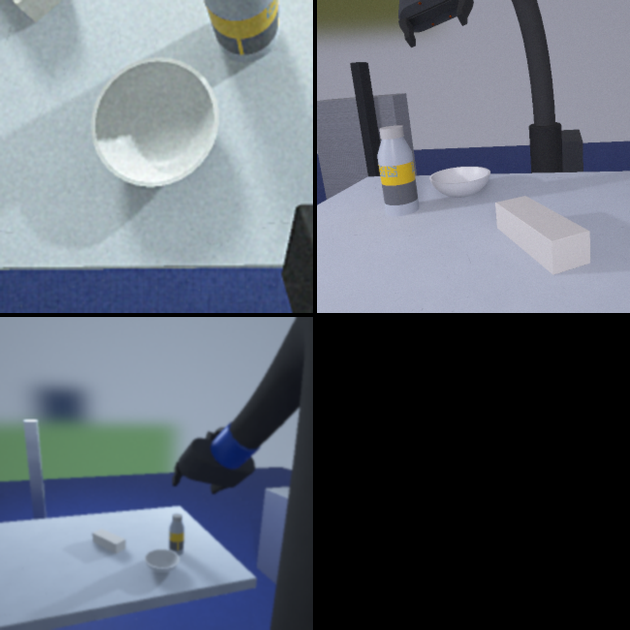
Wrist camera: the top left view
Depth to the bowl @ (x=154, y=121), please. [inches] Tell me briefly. 13.7 inches.
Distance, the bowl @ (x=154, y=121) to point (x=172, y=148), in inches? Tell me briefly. Estimated: 1.0 inches.
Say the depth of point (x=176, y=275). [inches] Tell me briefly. Looks like 45.7 inches.
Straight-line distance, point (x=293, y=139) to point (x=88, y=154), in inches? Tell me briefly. It's about 6.0 inches.
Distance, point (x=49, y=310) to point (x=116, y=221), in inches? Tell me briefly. Around 39.0 inches, point to point.
